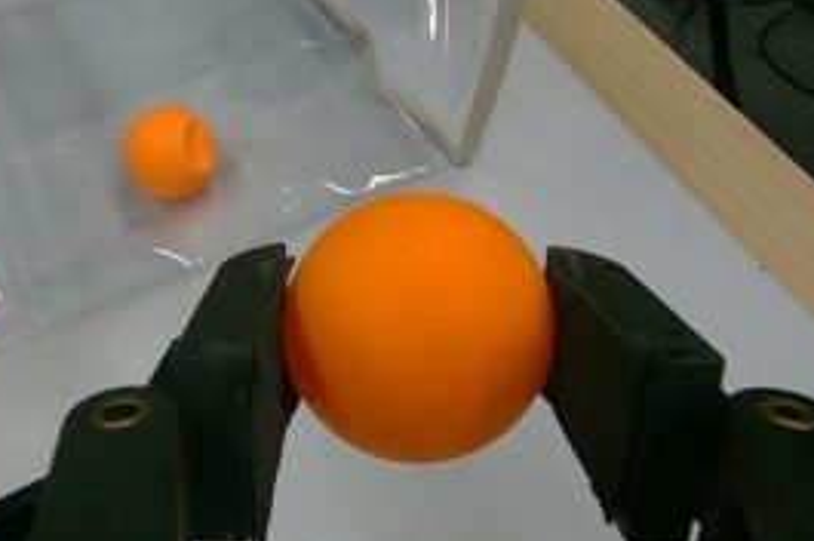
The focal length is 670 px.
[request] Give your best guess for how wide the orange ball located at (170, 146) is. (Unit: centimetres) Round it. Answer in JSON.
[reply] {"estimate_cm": 4}
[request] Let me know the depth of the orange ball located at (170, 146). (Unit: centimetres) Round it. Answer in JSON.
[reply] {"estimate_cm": 28}
